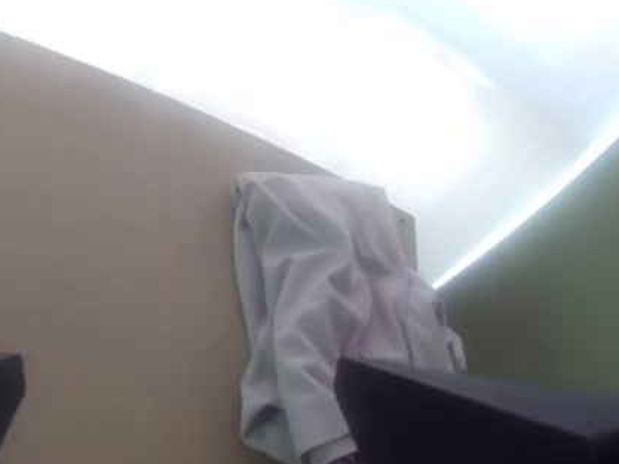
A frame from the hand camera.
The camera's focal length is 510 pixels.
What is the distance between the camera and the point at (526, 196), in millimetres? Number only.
850
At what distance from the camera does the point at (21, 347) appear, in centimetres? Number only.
31.6
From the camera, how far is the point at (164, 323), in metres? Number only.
0.390
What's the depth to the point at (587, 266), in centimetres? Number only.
94.9
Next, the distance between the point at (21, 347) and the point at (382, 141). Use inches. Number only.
25.2
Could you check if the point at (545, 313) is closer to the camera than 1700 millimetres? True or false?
true
